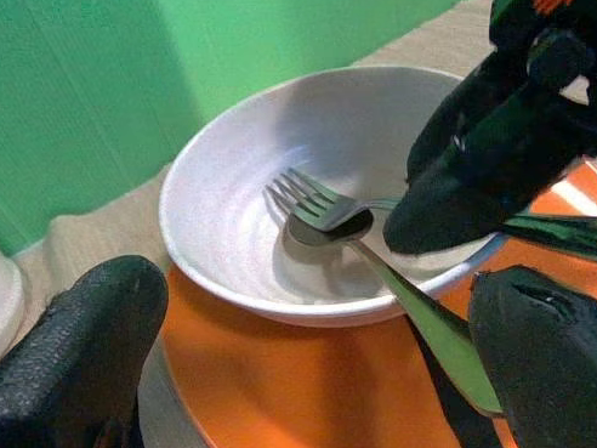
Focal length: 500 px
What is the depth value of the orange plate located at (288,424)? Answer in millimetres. About 194 mm.
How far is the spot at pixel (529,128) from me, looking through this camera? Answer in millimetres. Roughly 138 mm from the viewpoint.
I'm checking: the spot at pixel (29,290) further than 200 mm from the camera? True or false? True.
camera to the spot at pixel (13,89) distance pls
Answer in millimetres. Maybe 290 mm.
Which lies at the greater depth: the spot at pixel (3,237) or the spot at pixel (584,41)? The farther one is the spot at pixel (3,237).
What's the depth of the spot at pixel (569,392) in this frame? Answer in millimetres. About 71 mm from the camera.
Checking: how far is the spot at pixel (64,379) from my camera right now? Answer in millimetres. 61 mm.
